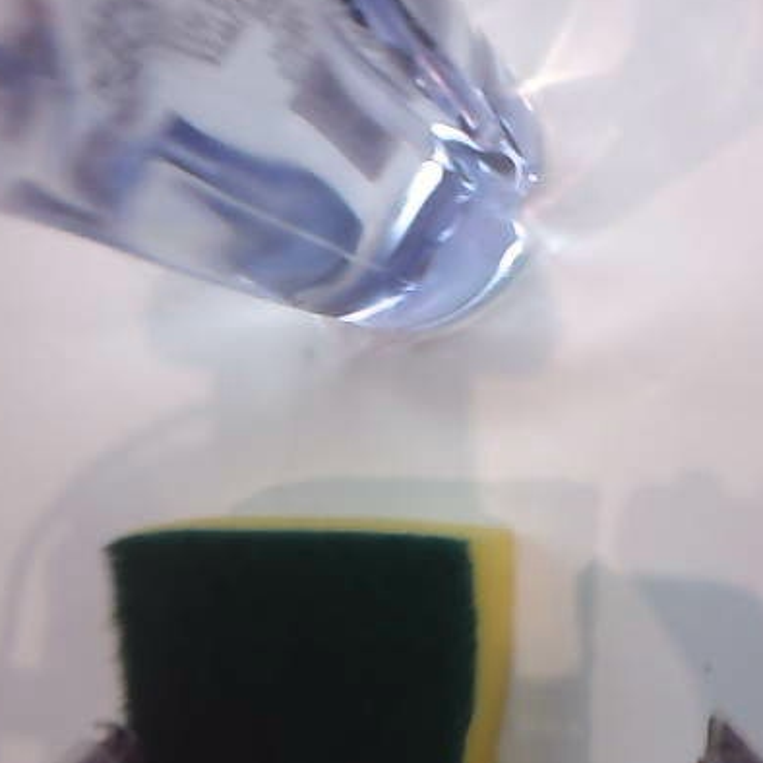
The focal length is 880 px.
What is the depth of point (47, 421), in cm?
20.5
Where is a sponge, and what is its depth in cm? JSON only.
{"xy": [316, 665], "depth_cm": 15.0}
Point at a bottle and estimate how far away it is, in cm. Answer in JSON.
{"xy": [270, 109], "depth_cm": 9.8}
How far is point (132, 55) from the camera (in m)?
0.08
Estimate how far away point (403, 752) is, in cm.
14.6
